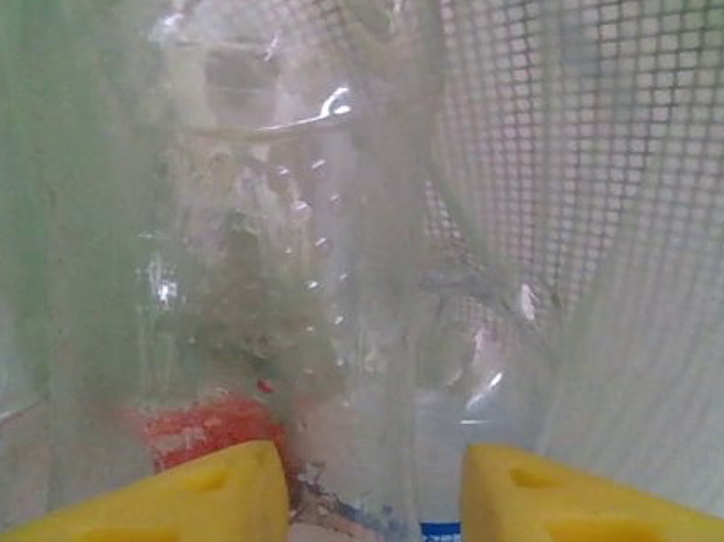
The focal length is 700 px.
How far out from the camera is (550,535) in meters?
0.07

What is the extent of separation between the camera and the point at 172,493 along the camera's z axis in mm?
78

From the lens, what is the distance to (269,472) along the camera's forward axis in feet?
0.30

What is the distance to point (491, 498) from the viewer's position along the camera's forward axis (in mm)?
77

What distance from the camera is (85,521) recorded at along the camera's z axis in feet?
0.24

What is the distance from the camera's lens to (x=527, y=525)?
7.0 cm

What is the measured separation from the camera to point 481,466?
84mm
